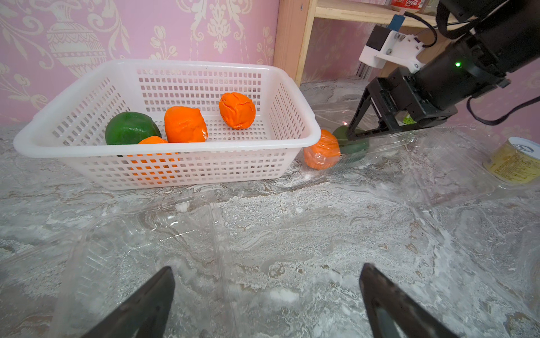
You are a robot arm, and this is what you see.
To bring the white basket at pixel [143, 86] to the bright orange at pixel [237, 107], is the motion to the right or to the left in the image?

right

From the camera's view, does the gripper sit left or right of the green fruit at pixel [130, 127]?

right

